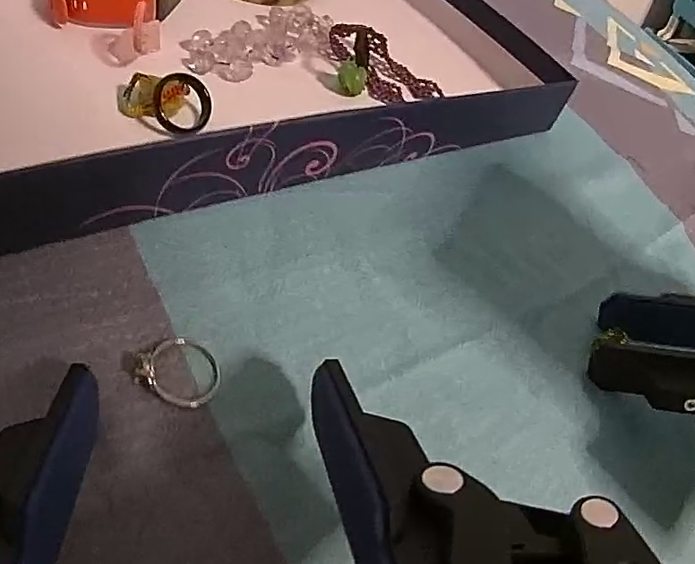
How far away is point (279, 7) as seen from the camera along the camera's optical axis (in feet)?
0.821

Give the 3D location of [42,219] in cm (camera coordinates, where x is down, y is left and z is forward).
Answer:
(-1.6, 7.9, 12.8)

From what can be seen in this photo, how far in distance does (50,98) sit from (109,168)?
0.070 meters

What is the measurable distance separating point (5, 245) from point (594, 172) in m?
0.257

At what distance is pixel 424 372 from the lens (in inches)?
6.14

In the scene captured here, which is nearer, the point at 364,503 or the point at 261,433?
the point at 364,503

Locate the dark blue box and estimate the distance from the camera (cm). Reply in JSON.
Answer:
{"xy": [201, 196], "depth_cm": 15.7}

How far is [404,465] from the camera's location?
90 mm

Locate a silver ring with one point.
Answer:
(175,371)

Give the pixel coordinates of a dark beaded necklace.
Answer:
[389, 66]

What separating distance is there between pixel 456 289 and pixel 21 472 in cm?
13.9

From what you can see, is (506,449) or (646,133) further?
(646,133)

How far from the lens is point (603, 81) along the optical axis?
13.29 inches

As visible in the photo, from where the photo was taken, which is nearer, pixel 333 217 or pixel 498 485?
pixel 498 485

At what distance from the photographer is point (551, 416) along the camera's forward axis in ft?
0.528

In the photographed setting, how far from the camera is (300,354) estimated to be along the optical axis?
0.146 metres

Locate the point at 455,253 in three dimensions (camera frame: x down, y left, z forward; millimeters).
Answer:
(-9, -38, 188)

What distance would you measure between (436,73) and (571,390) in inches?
6.52

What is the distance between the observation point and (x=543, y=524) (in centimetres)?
8.1

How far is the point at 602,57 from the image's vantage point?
36.6 centimetres
